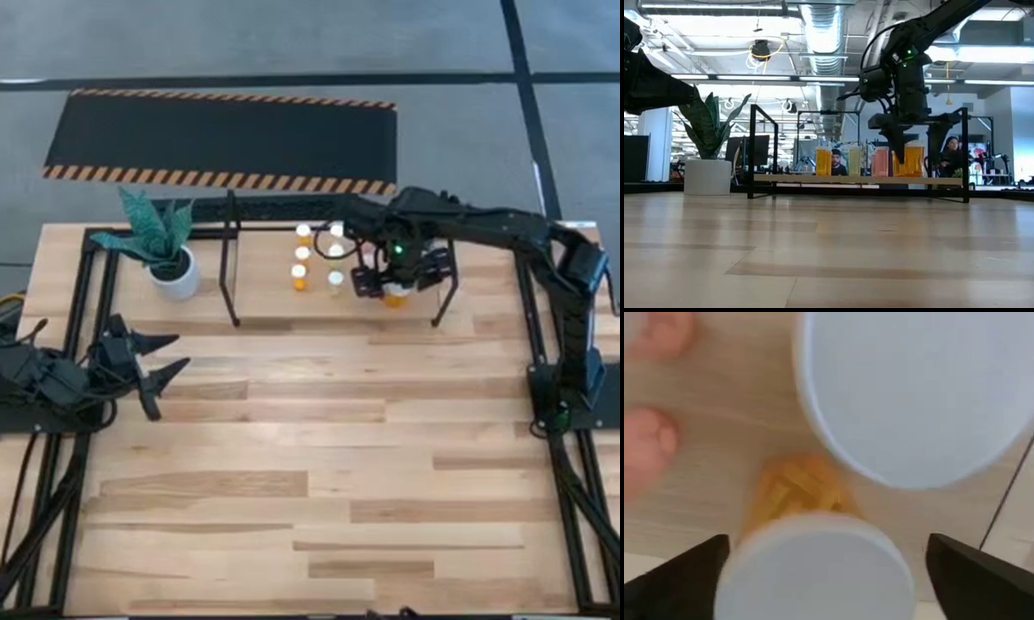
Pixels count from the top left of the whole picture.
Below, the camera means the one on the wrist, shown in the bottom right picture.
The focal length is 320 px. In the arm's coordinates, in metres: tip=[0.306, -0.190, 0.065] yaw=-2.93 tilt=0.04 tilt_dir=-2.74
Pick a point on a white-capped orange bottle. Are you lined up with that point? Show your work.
White-capped orange bottle: pixel (814, 581)
Going straight down, the gripper lands at: (830, 547)
Gap right in the picture ≈ -0.009 m
Gap up in the picture ≈ 0.012 m (as if seen from straight overhead; perspective puts the point's pixel below the landing spot)
Picture right, in the arm's axes = (cos(yaw), sin(yaw)) = (cos(-2.93), sin(-2.93)) = (-0.978, -0.210)
Picture up, in the arm's axes = (-sin(yaw), cos(yaw)) = (0.210, -0.978)
Move = gap right × picture right + gap up × picture up = -0.009 × (-0.978, -0.210) + 0.012 × (0.210, -0.978) = (0.011, -0.010) m
Target = tip + move = (0.306, -0.190) + (0.011, -0.010) = (0.317, -0.200) m
Length of the move = √(0.011² + (-0.010)²) = 0.015 m
Lined up (within 0.02 m)? 0.015 < 0.02, so yes
